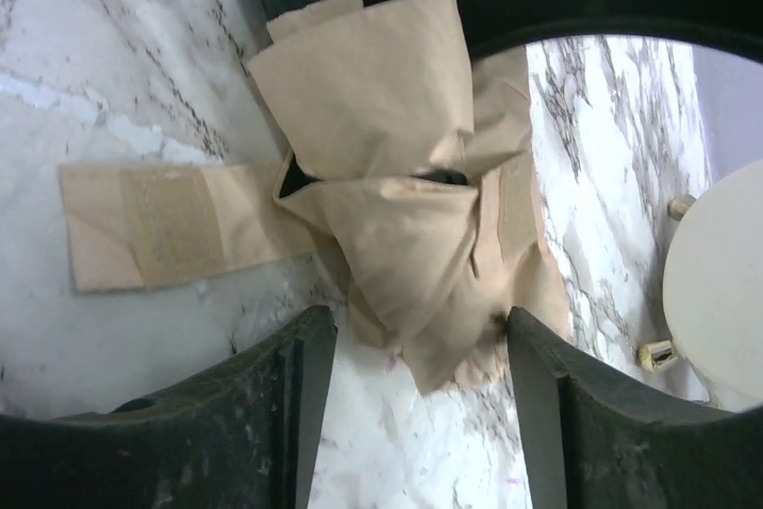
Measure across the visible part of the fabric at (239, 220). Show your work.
True size ≈ 12.2 cm
Opposite edges: (71, 249), (534, 170)
Size in pixels = √((534 - 71)² + (249 - 170)²) = 470 px
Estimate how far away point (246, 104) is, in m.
0.14
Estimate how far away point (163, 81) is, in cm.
12.1
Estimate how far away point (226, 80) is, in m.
0.13
